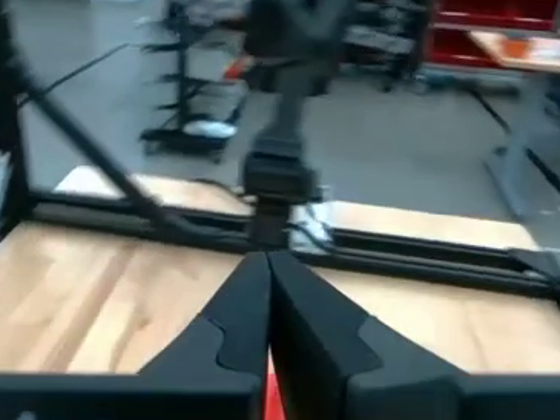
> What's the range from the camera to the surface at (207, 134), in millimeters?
Around 2731mm.
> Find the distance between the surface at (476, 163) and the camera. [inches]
It's 118.5in away.
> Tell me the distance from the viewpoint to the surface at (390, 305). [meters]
That's 0.611m.
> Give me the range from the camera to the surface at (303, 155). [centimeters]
It's 60.9cm away.
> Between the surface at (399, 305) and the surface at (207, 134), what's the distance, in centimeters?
My estimate is 225.0cm.
